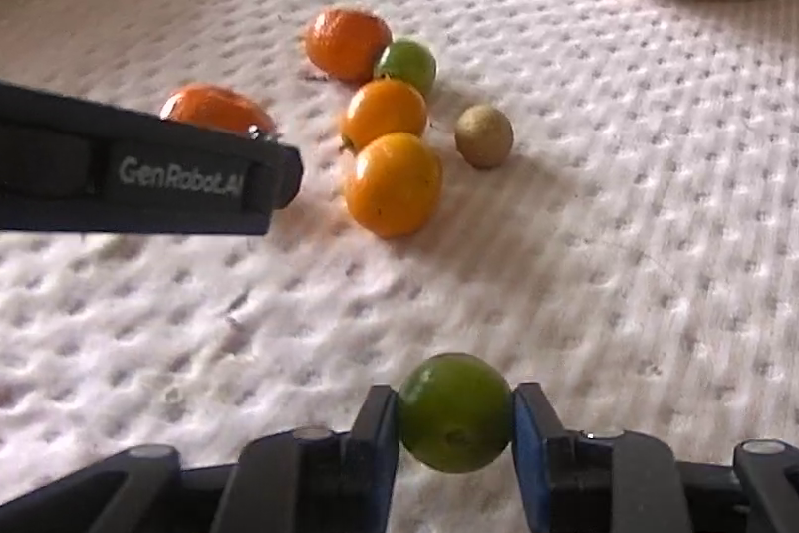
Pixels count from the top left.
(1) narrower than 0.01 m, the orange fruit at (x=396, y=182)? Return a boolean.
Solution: False
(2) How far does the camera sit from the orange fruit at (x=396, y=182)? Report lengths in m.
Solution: Approximately 0.241 m
